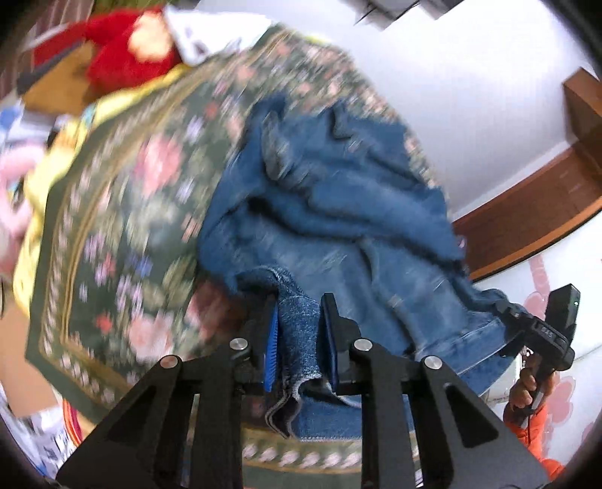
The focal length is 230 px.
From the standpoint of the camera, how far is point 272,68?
0.412 meters

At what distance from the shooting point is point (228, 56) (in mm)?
358

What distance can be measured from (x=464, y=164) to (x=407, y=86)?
95.3cm

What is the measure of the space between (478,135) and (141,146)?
2.178 m

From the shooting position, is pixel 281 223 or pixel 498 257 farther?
pixel 498 257

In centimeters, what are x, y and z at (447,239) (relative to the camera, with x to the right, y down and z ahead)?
(29.4, -0.6, 40.2)

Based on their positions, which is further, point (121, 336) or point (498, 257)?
point (498, 257)

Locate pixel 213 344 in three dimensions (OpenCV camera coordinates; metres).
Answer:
(-0.086, 0.100, 0.199)

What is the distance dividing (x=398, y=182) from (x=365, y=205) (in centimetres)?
15.7

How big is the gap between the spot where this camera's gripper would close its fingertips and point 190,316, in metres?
0.130

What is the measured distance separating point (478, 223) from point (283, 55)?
2.333m

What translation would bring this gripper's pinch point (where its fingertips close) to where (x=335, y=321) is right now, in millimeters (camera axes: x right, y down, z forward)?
(14, -2, -39)

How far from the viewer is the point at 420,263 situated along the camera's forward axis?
34.1 centimetres

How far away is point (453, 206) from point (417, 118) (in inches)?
47.70

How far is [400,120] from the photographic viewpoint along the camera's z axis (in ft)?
2.369

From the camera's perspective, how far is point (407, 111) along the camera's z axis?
1391mm

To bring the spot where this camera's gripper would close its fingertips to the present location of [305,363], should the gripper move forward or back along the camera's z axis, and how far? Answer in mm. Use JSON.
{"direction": "back", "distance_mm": 42}

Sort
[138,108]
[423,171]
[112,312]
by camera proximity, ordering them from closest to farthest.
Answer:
[112,312]
[138,108]
[423,171]

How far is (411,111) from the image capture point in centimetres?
137.8

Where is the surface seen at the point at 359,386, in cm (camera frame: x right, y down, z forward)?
(1.9, 4.7, 6.4)

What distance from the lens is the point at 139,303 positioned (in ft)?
0.542

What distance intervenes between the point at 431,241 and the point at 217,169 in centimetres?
35.3

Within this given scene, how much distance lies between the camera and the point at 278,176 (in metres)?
0.249

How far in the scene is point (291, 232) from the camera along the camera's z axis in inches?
10.70

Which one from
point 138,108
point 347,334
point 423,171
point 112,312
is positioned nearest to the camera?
point 347,334

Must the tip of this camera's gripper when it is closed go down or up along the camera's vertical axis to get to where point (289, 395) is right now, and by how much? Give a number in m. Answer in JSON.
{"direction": "down", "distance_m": 0.033}

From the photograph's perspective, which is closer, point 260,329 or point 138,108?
point 260,329
